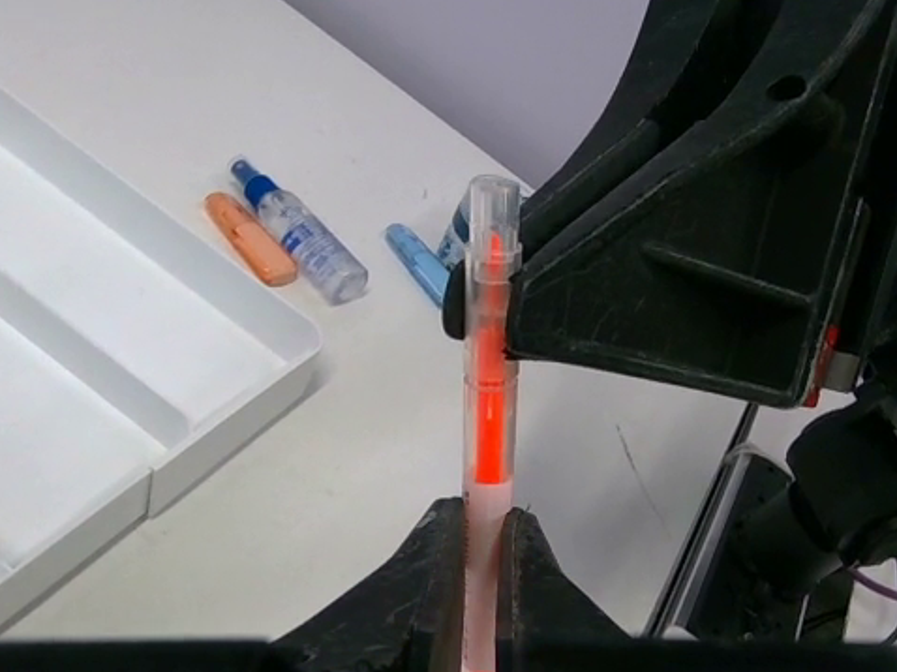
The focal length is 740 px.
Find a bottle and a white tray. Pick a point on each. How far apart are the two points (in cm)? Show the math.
Bottle: at (329, 263), depth ≈ 49.1 cm
White tray: at (98, 357), depth ≈ 36.3 cm
Gap in the image plane ≈ 11.4 cm
Depth gap = 49.1 - 36.3 = 12.8 cm
Total distance = √(gap in the image plane² + depth gap²) = √(11.4² + 12.8²) = 17.1 cm
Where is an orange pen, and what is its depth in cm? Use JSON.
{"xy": [265, 258], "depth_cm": 48.5}
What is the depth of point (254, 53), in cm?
64.4
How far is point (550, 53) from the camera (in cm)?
67.8
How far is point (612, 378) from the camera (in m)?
0.589
